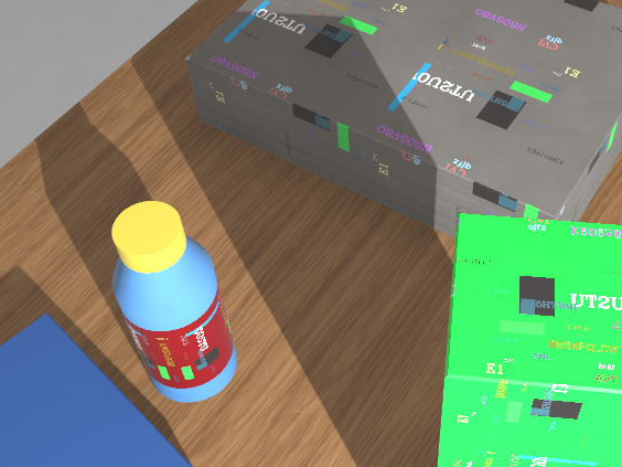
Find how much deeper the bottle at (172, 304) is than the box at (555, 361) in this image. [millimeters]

158mm

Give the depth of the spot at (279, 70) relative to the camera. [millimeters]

556mm

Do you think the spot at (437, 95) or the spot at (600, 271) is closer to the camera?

The spot at (600, 271)

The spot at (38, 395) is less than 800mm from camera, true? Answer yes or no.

Yes

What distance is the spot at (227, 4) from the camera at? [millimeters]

684mm

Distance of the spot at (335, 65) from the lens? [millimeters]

555mm

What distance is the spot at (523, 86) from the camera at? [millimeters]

533mm

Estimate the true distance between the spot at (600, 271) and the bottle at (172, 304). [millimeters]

206mm

